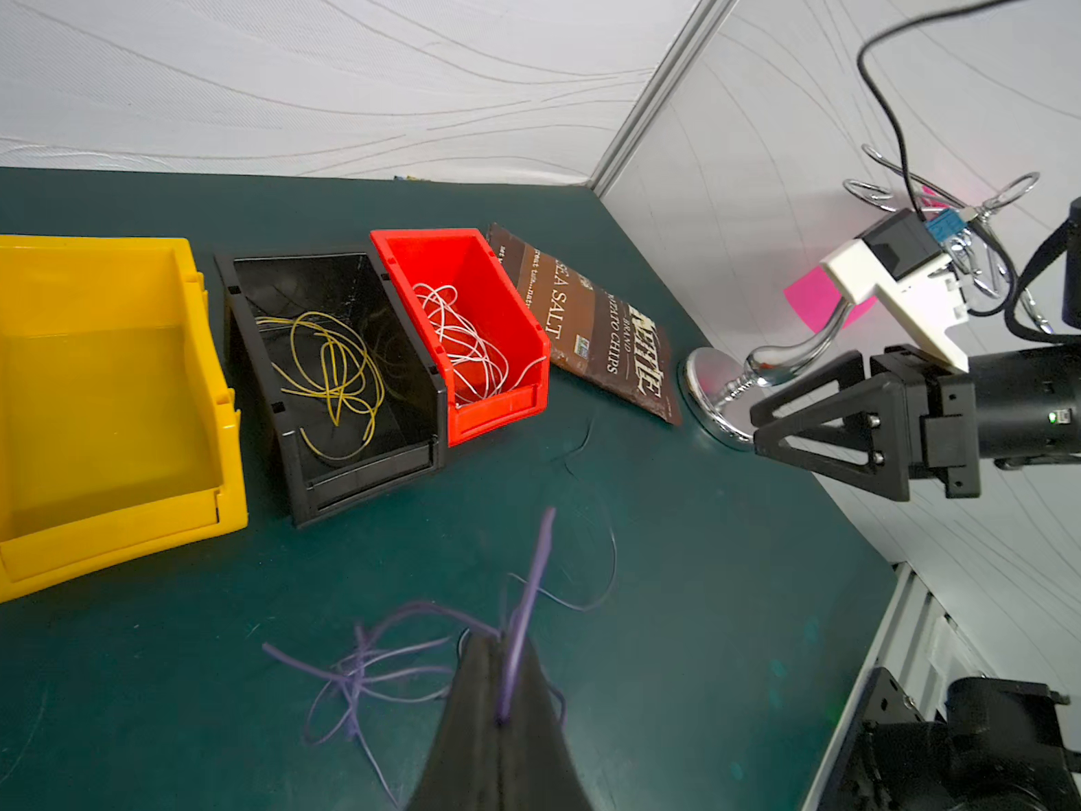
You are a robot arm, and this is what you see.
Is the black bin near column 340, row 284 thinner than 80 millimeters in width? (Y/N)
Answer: N
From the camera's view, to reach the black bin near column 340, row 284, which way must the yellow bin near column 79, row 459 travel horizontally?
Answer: right
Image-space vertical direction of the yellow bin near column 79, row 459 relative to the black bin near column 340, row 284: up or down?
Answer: down
